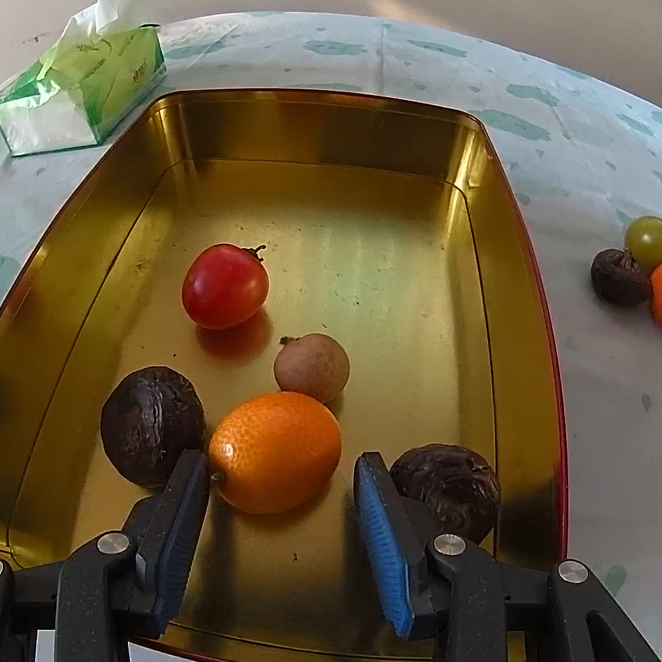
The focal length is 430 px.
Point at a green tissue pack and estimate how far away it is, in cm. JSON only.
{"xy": [82, 85], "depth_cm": 23.4}
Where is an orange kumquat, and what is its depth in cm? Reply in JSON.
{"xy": [275, 452], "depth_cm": 11.7}
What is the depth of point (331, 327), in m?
0.174
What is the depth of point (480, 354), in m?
0.165
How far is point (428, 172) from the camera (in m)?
0.219
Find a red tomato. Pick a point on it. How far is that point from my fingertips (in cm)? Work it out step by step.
Where the fingertips would meet: pixel (278, 462), depth ≈ 13.1 cm
Red tomato: pixel (224, 286), depth ≈ 15.7 cm
Forward = object depth - fingertip depth = 15.7 - 13.1 = 2.6 cm
Right of the fingertips ≈ -2.0 cm
Down from the fingertips ≈ -5.8 cm
Straight-line distance = √(forward² + right² + down²) = √(2.6² + (-2.0)² + (-5.8)²) = 6.7 cm
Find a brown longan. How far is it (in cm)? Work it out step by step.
Position in the image: (311, 367)
Opposite edges: (277, 354), (349, 376)
Size in pixels = √((349 - 277)² + (376 - 354)²) = 75 px
Real size ≈ 2.6 cm
Distance = focal length × real size / size in pixels = 430 × 2.6 / 75 = 14.9 cm
